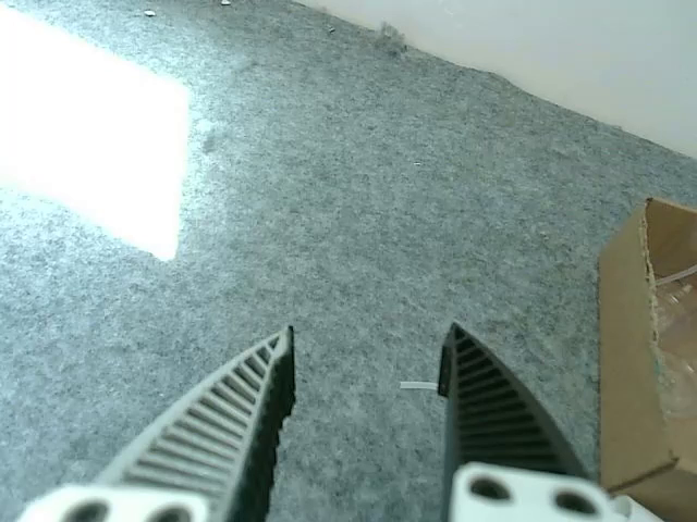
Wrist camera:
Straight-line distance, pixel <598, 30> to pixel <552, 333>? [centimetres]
Approximately 31.5 cm
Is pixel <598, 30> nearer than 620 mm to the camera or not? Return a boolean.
True
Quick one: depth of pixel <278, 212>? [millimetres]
Approximately 353 mm
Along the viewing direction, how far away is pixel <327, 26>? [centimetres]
Approximately 49.6 cm
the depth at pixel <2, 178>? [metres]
Approximately 0.337 m
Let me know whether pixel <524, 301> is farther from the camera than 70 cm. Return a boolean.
False
